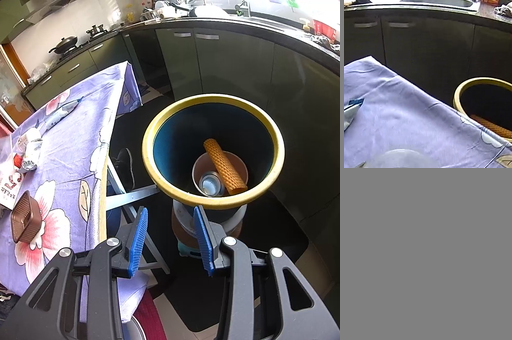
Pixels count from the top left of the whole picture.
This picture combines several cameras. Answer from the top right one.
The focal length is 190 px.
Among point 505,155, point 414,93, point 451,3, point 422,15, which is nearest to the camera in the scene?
point 505,155

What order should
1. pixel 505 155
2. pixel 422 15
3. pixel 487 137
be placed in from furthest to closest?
pixel 422 15
pixel 487 137
pixel 505 155

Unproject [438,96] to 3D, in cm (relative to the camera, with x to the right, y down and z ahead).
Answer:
(5.0, 6.5, 94.1)

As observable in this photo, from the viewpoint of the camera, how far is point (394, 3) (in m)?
0.846

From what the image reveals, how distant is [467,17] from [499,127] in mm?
423

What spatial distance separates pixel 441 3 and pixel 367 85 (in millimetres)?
854

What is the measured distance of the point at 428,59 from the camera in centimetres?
84.1

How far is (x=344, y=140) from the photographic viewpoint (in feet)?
0.875

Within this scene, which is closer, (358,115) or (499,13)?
(358,115)

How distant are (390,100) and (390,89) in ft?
0.095

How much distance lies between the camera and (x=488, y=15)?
2.273 ft

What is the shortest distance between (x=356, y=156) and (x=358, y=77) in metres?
0.199

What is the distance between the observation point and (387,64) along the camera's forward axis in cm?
92.6

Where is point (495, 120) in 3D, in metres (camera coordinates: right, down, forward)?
(0.219, 0.107, 0.563)

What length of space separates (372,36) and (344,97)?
57.9 centimetres

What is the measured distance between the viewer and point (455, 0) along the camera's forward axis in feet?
3.361

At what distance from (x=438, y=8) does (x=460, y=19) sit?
0.105 metres

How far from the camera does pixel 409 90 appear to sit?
363 millimetres

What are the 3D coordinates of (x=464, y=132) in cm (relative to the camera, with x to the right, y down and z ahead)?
(5.9, 7.5, 28.7)

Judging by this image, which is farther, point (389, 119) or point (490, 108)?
point (490, 108)

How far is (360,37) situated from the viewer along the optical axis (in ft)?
2.883

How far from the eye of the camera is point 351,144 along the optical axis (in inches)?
10.24

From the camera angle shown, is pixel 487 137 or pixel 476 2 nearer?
pixel 487 137
